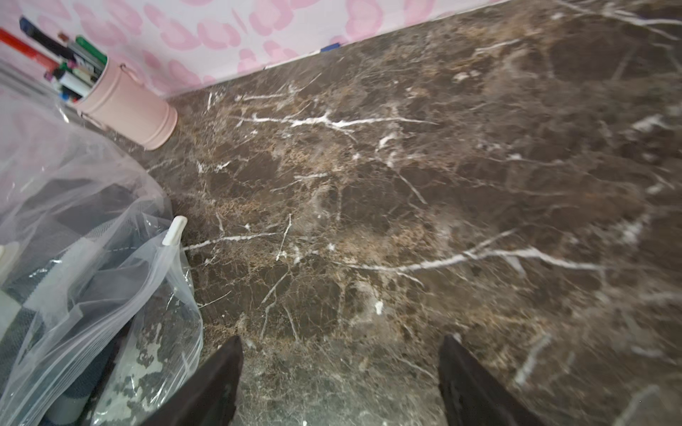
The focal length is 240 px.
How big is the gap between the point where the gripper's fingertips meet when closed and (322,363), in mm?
160

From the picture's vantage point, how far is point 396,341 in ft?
0.703

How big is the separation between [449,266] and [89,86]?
0.531 meters

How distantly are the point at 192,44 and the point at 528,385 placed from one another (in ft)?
2.036

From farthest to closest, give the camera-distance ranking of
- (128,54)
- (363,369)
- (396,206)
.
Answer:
(128,54)
(396,206)
(363,369)

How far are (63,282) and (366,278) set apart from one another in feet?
1.092

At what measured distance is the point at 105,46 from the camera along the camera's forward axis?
45.1cm

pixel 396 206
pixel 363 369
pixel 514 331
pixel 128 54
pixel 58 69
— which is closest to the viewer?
pixel 514 331

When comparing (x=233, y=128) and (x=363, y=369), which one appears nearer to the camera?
(x=363, y=369)

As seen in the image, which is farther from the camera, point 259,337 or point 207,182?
point 207,182

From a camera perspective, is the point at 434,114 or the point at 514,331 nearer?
the point at 514,331

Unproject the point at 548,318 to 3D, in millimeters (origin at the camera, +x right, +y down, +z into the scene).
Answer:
(162, 76, 183)

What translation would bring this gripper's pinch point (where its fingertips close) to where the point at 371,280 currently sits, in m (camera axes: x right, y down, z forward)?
(0.033, 0.012, 0.144)

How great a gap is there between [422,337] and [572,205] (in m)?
0.164

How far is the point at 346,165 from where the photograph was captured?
291mm

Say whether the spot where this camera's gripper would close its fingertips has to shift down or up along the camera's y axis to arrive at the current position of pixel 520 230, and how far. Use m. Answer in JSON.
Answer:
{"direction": "up", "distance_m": 0.037}

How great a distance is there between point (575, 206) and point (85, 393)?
56.2cm

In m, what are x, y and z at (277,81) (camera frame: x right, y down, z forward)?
(-0.098, -0.201, 0.390)

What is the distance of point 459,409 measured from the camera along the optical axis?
0.081 metres

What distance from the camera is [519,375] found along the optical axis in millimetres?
179

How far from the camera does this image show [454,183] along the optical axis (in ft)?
0.790

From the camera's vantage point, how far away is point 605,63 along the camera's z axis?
8.96 inches

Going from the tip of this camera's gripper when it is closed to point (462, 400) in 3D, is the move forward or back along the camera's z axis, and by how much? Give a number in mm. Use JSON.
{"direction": "back", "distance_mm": 17}

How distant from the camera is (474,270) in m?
0.210

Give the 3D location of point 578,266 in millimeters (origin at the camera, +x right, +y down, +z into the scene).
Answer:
(189, 38, 187)

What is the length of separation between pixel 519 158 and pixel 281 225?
261 mm

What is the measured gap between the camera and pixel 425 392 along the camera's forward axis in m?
0.196
